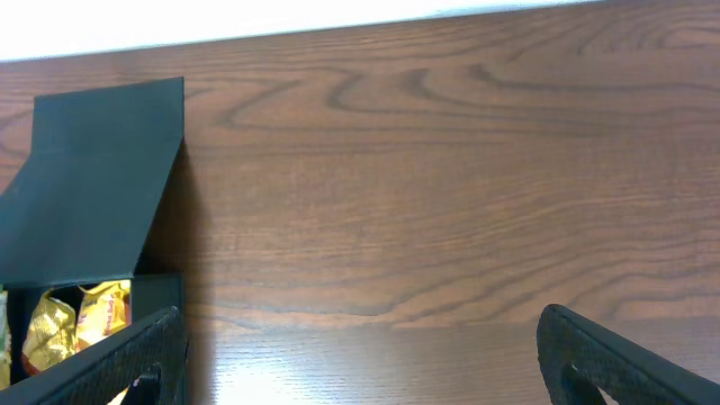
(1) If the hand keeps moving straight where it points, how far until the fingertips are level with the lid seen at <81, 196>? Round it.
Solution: 29 cm
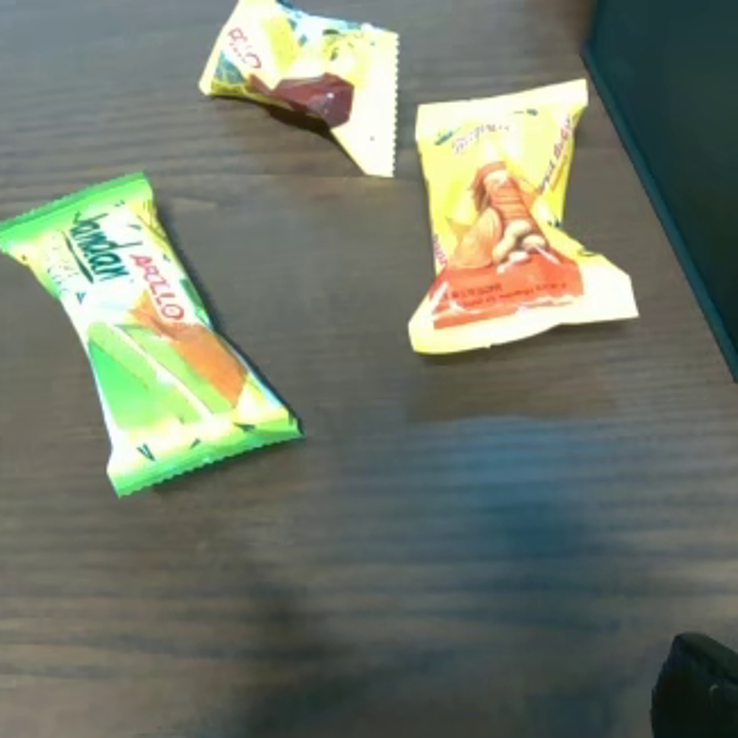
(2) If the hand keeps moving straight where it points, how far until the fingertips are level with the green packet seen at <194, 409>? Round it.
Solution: 12 cm
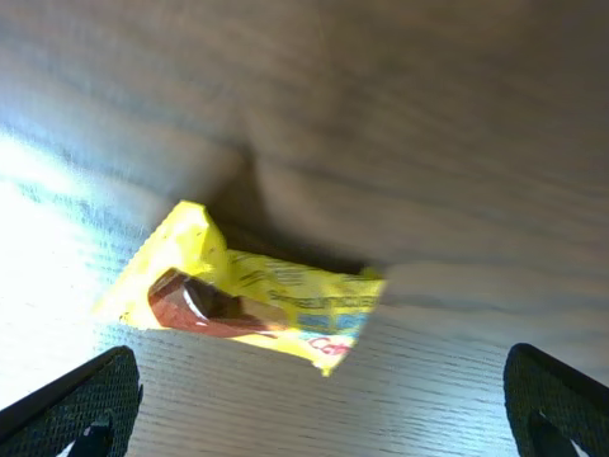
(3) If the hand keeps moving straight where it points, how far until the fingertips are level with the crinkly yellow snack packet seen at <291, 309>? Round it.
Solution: 6 cm
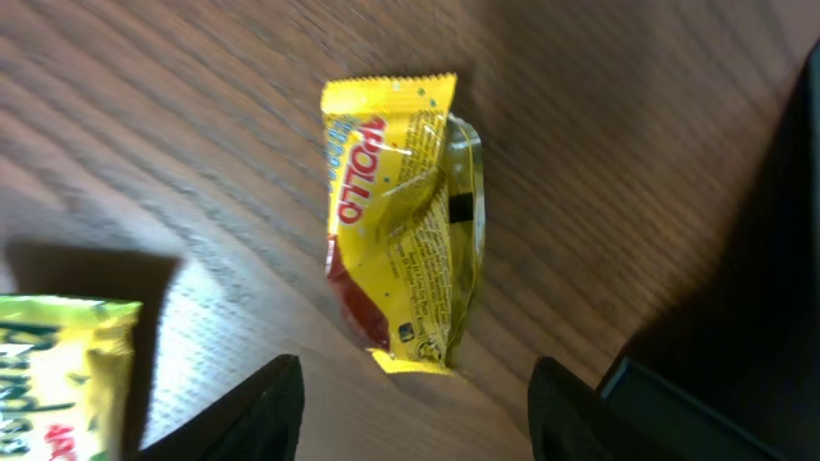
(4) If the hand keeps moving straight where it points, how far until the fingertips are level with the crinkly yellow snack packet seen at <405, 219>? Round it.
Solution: 5 cm
